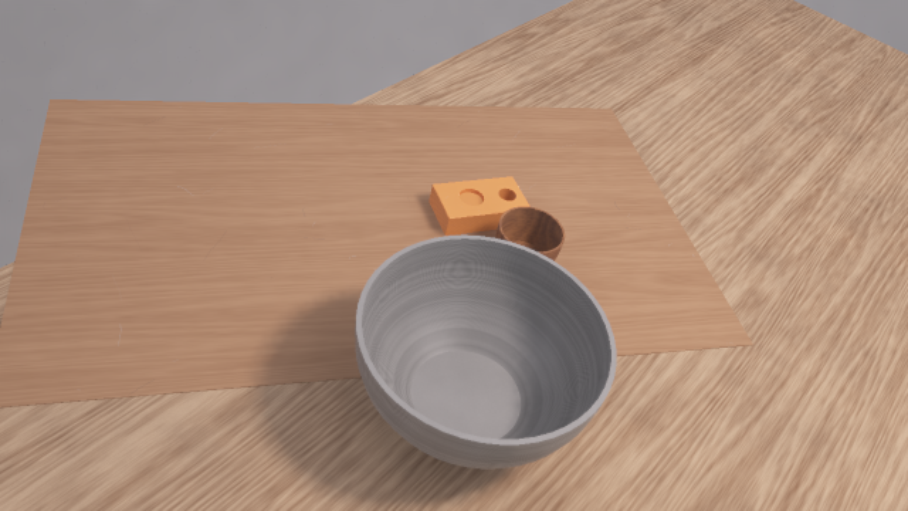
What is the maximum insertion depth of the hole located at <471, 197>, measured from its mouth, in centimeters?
0.4cm

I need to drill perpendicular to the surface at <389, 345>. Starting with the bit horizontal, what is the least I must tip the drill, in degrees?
42°

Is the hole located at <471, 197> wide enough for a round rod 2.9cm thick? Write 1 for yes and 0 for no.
0

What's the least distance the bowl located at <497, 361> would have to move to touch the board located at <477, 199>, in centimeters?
8.0cm

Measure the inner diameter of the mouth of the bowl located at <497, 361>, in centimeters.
13.7cm

